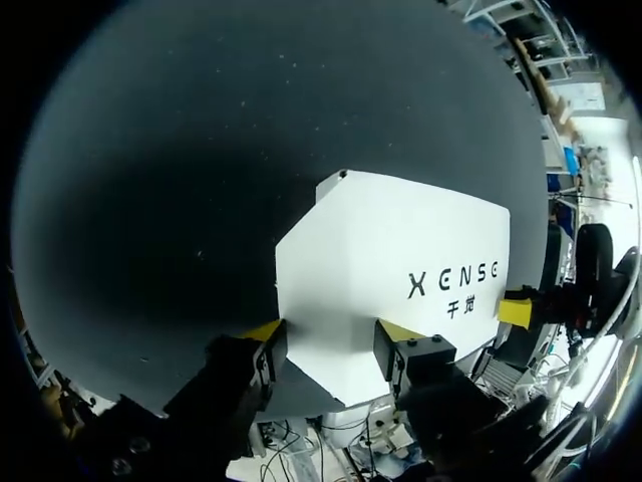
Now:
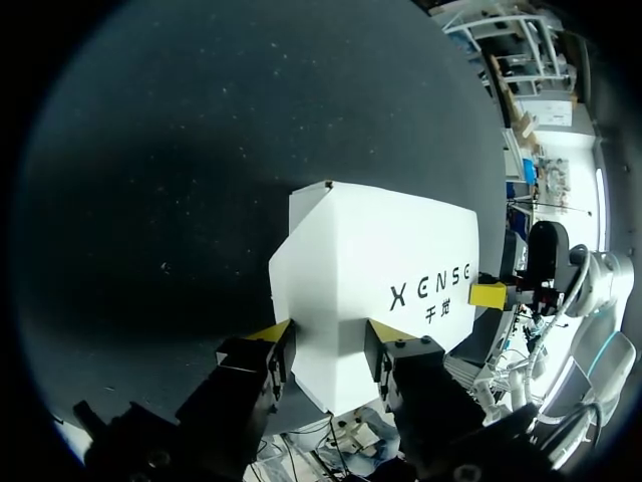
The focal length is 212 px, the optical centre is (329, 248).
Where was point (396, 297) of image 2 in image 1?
[415, 285]
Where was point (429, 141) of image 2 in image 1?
[453, 130]
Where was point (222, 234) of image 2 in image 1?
[251, 223]
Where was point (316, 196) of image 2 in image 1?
[329, 185]
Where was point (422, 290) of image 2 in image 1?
[444, 282]
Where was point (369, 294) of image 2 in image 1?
[383, 277]
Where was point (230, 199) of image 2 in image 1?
[257, 193]
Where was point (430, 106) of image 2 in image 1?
[451, 96]
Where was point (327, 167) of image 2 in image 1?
[345, 161]
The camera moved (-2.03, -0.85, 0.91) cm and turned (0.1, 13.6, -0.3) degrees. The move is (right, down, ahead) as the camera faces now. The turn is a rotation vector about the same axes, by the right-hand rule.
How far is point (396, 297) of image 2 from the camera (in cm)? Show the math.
Same point in image 1: (415, 285)
Lens distortion: small
Without the rotation = (415, 285) rotated by (-0.1, -13.6, 0.3) degrees = (360, 283)
Disparity in x = 360 − 396 = -36 px
Pixels from centre = 360 − 329 = 31 px
Depth = (focal length × move right − pixels from centre × move ahead) ÷ disparity = (212 × (-2.03) − 31 × 0.91) ÷ (-36) = (-430.36 − 28.21) ÷ (-36) = -458.57 ÷ (-36) = 12.7 cm
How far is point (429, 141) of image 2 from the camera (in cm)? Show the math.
Same point in image 1: (453, 130)
Lens distortion: too large to triangulate
Depth ≈ 19.4 cm
